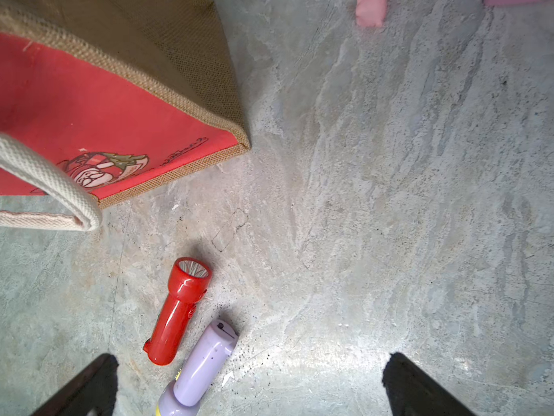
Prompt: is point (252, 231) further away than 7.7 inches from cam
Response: Yep.

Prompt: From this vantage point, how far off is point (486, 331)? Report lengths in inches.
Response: 9.9 inches.

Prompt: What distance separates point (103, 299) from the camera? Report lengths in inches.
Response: 14.1 inches.

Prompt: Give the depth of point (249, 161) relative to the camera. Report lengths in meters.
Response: 0.311 meters.

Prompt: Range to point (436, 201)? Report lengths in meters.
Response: 0.265 meters.

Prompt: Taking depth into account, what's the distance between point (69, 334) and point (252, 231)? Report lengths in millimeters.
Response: 337 millimeters.

